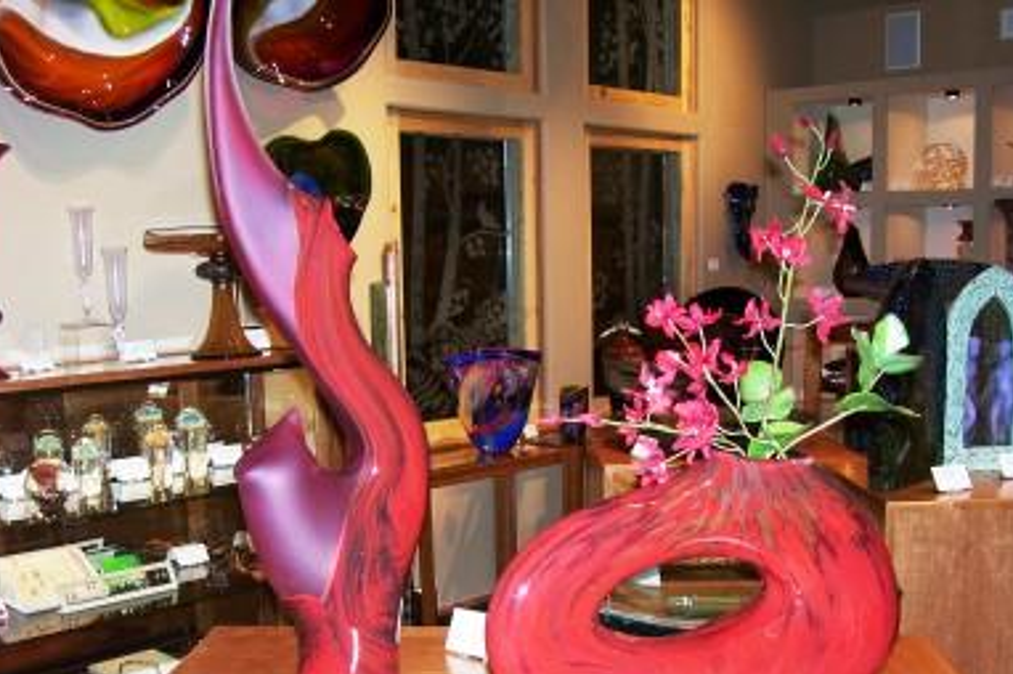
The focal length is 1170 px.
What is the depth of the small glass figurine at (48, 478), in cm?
238.5
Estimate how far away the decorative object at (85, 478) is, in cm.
242.5
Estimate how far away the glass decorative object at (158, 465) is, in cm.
246.5
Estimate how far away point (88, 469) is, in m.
2.391
